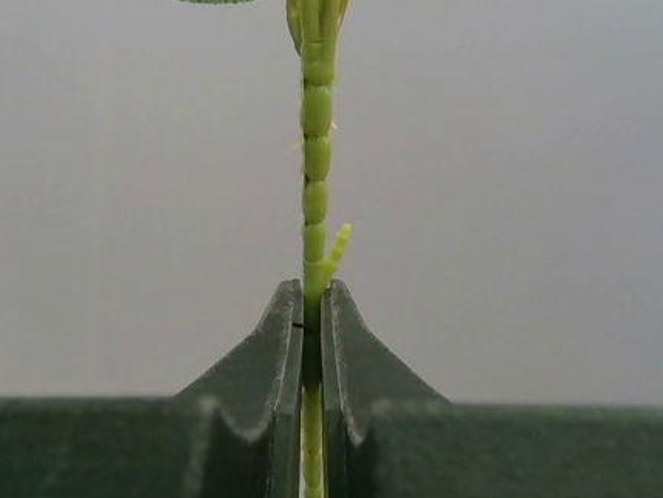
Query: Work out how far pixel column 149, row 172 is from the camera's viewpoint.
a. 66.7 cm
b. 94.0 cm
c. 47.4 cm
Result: a
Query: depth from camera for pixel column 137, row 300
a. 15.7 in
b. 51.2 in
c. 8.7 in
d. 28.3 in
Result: d
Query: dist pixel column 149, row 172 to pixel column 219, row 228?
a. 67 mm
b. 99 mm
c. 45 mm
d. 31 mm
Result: b
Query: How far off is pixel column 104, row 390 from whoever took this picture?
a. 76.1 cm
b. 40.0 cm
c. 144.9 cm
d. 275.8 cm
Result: a
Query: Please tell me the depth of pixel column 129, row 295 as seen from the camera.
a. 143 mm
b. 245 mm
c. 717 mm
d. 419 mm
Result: c
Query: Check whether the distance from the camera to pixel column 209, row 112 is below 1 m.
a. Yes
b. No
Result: a
